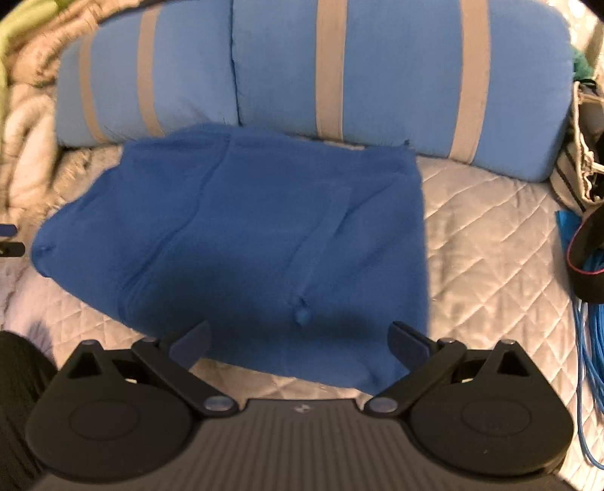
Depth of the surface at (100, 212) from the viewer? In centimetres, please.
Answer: That's 34.8 centimetres.
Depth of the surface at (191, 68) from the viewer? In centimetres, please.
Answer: That's 40.2 centimetres.
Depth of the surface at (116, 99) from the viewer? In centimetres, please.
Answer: That's 44.3 centimetres.
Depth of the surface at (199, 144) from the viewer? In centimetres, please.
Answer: That's 39.3 centimetres.
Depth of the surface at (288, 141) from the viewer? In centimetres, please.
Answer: That's 37.7 centimetres.
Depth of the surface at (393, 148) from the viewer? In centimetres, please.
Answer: That's 34.3 centimetres.
